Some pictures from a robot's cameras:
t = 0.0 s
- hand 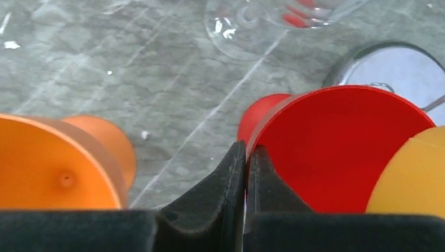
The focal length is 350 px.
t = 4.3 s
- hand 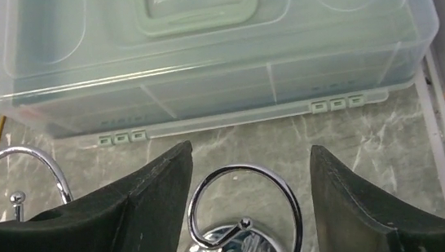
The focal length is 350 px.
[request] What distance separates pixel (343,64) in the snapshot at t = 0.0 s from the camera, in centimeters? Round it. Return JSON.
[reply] {"estimate_cm": 31}
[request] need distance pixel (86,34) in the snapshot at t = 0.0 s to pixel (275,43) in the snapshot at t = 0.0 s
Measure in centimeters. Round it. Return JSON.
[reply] {"estimate_cm": 15}
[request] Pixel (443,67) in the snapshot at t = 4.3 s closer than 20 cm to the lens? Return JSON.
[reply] {"estimate": false}
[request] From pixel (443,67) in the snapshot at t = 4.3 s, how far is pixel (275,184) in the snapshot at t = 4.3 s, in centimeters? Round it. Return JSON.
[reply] {"estimate_cm": 30}
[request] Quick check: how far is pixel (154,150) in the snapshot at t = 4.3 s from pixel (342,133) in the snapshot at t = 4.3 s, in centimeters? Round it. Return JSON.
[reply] {"estimate_cm": 27}
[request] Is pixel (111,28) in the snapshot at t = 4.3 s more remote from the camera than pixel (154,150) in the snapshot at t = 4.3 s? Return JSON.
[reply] {"estimate": false}
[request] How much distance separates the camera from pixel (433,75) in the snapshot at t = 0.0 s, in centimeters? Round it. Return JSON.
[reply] {"estimate_cm": 31}
